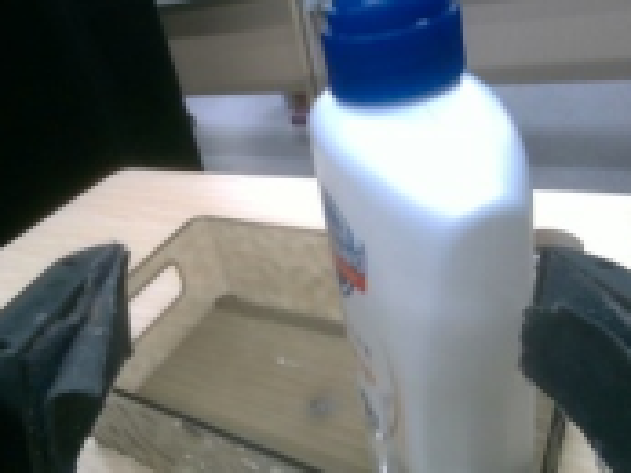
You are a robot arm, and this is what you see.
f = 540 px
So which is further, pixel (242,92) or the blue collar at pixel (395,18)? pixel (242,92)
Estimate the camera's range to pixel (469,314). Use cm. around 13.5 cm
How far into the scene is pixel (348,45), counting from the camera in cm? around 13.2 cm
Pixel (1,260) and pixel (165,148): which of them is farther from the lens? pixel (165,148)
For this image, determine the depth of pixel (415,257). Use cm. around 13.1 cm
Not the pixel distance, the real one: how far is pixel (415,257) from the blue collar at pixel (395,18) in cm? around 5.7 cm
